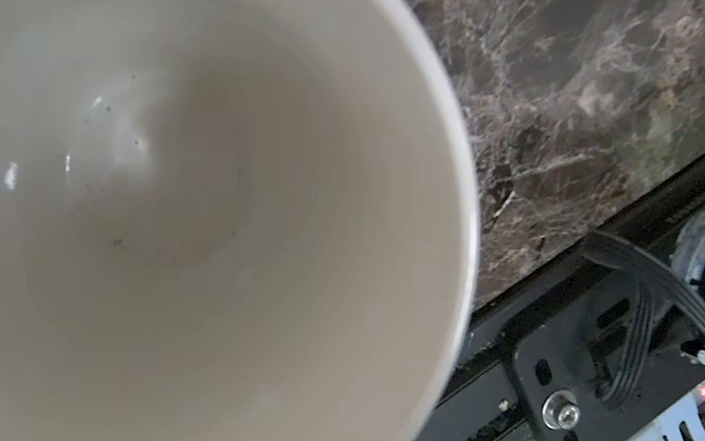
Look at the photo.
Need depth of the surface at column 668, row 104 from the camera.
About 21.9 centimeters.

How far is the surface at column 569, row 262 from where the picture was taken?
It's 21.6 centimeters away.

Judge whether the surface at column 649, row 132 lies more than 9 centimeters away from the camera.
yes

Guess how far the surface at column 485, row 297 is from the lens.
I'd estimate 21.0 centimeters.

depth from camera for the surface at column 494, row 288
Somewhere near 21.0 centimeters.

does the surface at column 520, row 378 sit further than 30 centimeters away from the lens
no

